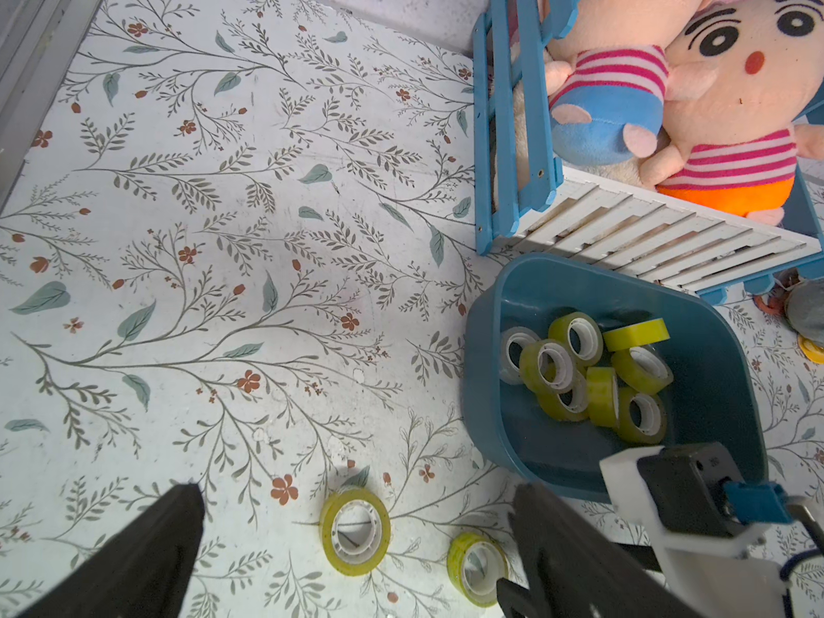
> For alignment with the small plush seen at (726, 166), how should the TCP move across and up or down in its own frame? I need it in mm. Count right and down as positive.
(+316, -53)
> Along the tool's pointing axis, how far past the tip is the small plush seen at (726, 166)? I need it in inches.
10.3
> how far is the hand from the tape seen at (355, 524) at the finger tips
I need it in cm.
18.2
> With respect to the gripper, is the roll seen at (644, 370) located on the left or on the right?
right
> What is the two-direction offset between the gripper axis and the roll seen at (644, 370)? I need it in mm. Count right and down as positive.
(+263, +111)
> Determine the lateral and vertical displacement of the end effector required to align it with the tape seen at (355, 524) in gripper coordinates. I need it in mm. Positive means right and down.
(-8, +156)
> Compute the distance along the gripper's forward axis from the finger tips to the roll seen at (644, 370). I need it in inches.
8.0
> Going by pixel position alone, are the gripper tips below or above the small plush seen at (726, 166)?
below
